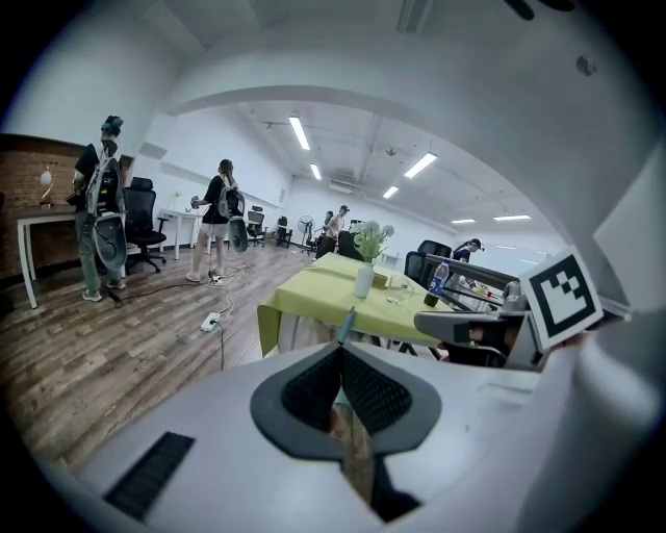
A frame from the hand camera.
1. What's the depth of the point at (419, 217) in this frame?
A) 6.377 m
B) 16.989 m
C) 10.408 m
A
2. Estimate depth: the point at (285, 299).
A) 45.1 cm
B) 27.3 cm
A
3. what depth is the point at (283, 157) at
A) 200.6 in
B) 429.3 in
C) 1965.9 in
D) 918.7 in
A
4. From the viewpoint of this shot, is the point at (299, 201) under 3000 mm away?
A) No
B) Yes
A
